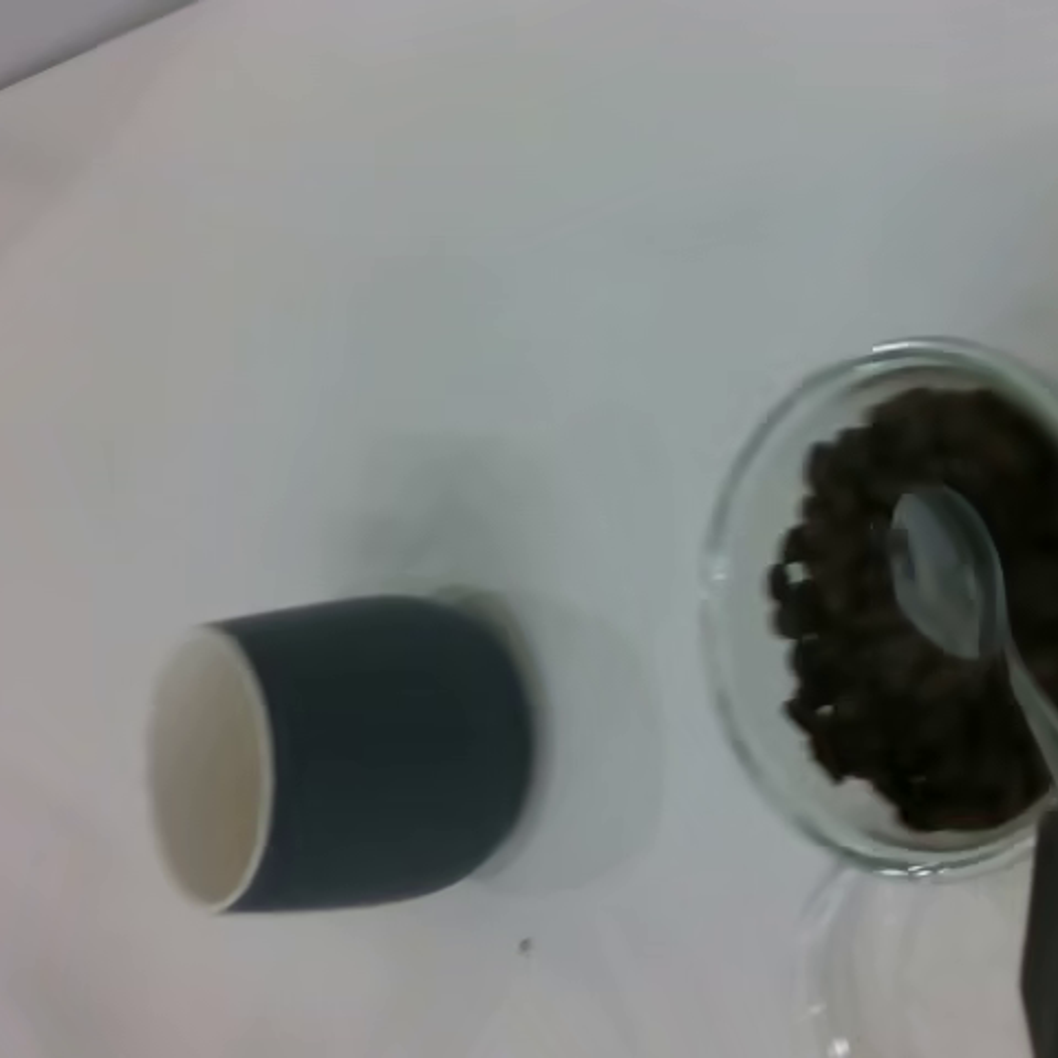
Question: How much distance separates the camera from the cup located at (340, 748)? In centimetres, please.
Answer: 36.2 cm

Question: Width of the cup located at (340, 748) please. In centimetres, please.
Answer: 11.4 cm

